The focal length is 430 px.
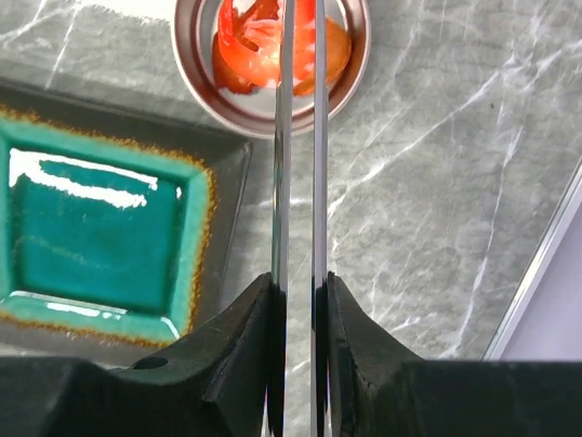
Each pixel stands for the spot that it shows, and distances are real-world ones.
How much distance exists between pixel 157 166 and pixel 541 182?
29.6cm

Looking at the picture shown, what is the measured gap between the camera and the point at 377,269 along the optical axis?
0.35m

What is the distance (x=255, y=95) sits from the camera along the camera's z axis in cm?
29.3

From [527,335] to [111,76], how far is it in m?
0.41

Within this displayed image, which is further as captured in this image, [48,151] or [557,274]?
[557,274]

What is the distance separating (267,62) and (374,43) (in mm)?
131

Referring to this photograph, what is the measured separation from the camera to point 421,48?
29.5 centimetres

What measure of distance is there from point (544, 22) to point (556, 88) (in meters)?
0.05

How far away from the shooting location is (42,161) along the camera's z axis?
307mm

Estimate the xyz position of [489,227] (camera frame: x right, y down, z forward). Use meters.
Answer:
(0.164, 0.008, 0.343)

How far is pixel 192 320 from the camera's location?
1.133 feet

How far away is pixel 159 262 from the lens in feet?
1.10

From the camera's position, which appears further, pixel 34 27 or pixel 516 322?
pixel 516 322

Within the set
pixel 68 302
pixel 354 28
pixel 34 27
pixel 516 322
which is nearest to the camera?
pixel 354 28

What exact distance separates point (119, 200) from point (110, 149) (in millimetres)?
38

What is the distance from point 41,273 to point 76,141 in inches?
4.47

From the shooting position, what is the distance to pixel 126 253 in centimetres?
33.4

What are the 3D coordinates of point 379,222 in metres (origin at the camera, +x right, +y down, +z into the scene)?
(0.071, 0.003, 0.339)

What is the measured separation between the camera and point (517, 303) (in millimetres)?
370

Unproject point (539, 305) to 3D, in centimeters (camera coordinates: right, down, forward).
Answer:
(22.5, 7.9, 37.0)

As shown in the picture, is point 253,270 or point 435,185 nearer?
point 435,185

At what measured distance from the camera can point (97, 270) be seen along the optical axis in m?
0.34

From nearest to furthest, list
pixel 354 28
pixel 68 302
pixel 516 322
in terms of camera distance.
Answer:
pixel 354 28
pixel 68 302
pixel 516 322
